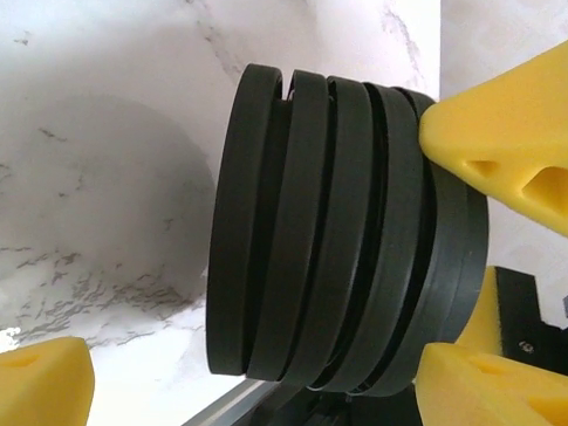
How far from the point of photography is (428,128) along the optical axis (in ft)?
0.35

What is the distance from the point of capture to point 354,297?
103 mm

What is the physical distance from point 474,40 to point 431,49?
102 millimetres

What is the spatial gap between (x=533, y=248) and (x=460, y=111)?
0.47 m

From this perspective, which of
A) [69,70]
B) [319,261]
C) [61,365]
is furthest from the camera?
[69,70]

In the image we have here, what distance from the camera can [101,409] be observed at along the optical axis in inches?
5.26

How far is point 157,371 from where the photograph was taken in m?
0.15

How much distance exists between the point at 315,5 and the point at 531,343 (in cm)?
18.6

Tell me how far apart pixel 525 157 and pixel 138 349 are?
122 mm

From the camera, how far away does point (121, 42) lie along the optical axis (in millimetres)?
136

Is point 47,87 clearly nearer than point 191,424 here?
Yes

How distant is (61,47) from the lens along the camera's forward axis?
11.9cm

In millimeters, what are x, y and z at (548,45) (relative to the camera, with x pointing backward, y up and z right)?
(-476, 168, 264)

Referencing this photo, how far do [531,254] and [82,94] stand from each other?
0.51m

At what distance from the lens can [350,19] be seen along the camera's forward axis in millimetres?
280

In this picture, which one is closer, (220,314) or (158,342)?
(220,314)

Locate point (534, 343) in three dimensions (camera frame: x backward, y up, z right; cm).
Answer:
(-17.0, -4.7, 9.0)

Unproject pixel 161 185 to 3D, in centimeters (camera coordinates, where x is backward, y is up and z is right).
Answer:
(-15.2, 0.9, -4.2)

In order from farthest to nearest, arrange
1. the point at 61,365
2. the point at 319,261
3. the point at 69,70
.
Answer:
1. the point at 69,70
2. the point at 319,261
3. the point at 61,365

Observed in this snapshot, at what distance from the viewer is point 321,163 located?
0.329ft

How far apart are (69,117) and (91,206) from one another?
0.084 ft

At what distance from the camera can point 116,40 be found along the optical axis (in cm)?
13.4
